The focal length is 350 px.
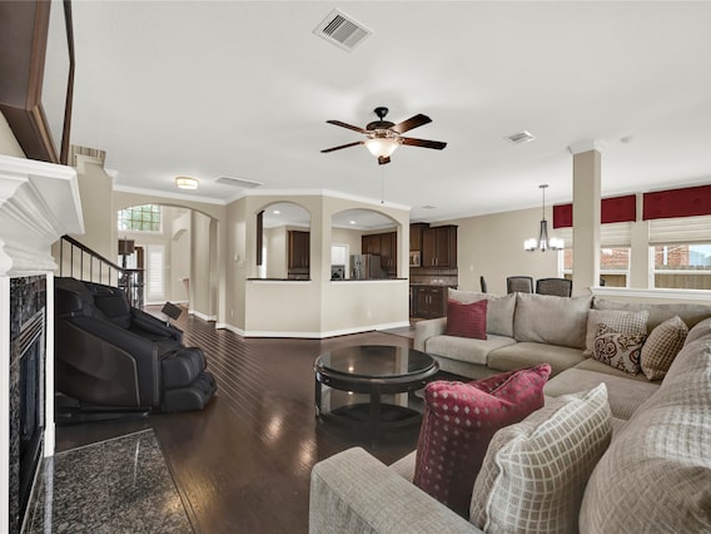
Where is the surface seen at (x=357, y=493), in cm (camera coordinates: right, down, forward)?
(1, 58, 90)

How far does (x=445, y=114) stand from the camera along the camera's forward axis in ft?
10.0

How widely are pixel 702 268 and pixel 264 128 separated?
6.62 m

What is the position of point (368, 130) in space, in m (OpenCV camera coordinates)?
(0.11, -1.11, 2.86)

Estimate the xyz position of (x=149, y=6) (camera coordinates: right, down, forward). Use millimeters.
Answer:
(-1075, -1360, 1887)

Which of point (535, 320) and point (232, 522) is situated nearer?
point (232, 522)

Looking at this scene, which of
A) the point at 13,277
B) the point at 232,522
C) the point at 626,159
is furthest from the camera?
the point at 626,159

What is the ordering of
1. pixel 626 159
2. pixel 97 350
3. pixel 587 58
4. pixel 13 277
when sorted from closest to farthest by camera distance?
pixel 13 277 < pixel 587 58 < pixel 97 350 < pixel 626 159

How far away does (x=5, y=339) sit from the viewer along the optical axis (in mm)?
936

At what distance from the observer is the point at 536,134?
3.47 m

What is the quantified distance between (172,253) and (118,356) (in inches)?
368

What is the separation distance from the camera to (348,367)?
8.38 ft

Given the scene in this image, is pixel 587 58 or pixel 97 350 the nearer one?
pixel 587 58

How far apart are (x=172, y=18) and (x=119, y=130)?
2078 millimetres

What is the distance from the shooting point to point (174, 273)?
11025mm

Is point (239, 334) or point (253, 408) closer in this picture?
point (253, 408)

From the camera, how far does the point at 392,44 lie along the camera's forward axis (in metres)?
2.10

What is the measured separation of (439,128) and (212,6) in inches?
84.9

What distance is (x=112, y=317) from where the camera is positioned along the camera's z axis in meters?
3.46

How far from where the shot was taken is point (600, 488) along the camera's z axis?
0.57 metres

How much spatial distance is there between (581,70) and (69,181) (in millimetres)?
2903

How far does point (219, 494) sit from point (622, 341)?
9.32ft

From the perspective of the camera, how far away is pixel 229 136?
365cm
